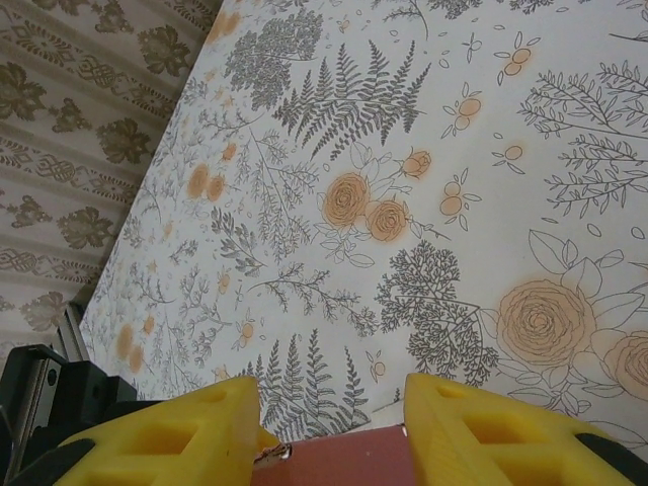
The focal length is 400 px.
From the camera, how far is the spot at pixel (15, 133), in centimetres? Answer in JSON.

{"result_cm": 48.9}

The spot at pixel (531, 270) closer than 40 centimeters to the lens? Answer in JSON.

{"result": true}

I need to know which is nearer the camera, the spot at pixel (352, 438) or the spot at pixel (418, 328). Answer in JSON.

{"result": "spot at pixel (352, 438)"}

